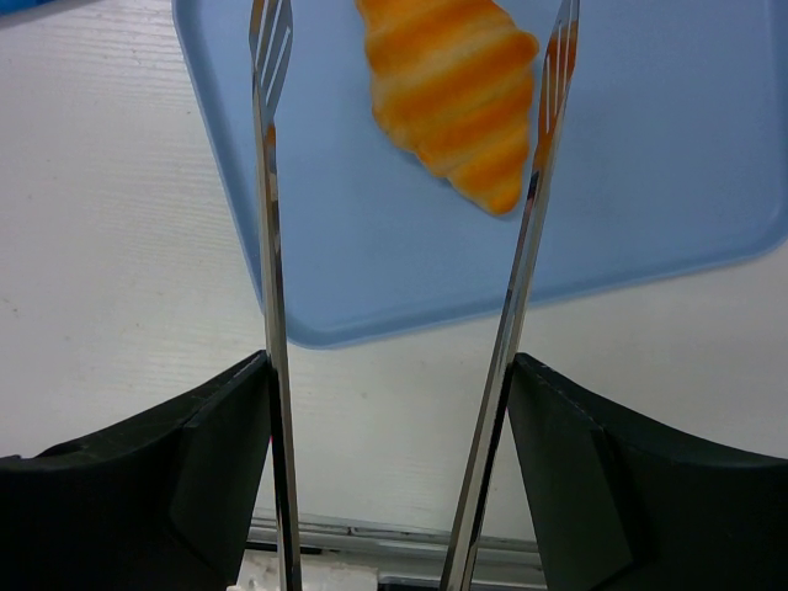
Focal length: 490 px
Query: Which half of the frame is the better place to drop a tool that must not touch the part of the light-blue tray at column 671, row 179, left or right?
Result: left
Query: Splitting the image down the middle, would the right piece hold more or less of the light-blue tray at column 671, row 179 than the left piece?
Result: more
